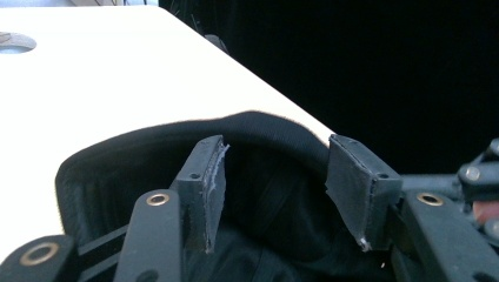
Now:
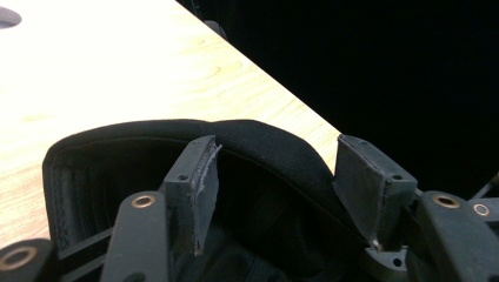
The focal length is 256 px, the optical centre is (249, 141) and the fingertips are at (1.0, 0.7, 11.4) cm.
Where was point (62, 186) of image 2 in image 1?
[75, 201]
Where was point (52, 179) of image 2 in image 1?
[65, 194]
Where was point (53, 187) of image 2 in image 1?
[67, 202]
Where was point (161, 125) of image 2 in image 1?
[169, 127]
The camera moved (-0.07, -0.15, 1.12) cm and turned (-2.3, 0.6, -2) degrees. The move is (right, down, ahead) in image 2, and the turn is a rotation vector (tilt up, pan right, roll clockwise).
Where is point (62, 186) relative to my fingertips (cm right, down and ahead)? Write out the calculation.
Match in image 1: (75, 201)
Lens distortion: small
Without the rotation = (75, 201) rotated by (2.3, -0.6, 2) degrees = (71, 185)
Disparity in x = 71 - 62 = 9 px, too small to triangulate
Estimated depth ≈ 13.3 cm
Right of the camera = (x - centre x) · depth / focal length = (62 - 249) · 13.3 / 256 = -9.7 cm
Down from the camera = (y - centre y) · depth / focal length = (186 - 141) · 13.3 / 256 = 2.3 cm
Offset = (right, down, depth) - fingertips = (-9.7, 2.3, 13.3) - (1.0, 0.7, 11.4) = (-10.7, 1.6, 1.9) cm
Is that point where the fingertips would close? no
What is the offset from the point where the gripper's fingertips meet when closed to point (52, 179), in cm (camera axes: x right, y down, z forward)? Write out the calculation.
Match in image 1: (65, 194)
Lens distortion: small
Without the rotation = (65, 194) rotated by (2.3, -0.6, 2) degrees = (61, 177)
Disparity in x = 61 - 52 = 9 px, too small to triangulate
Estimated depth ≈ 13.1 cm
Right of the camera = (x - centre x) · depth / focal length = (52 - 249) · 13.1 / 256 = -10.1 cm
Down from the camera = (y - centre y) · depth / focal length = (179 - 141) · 13.1 / 256 = 1.9 cm
Offset = (right, down, depth) - fingertips = (-10.1, 1.9, 13.1) - (1.0, 0.7, 11.4) = (-11.1, 1.2, 1.7) cm
Is that point where the fingertips would close? no
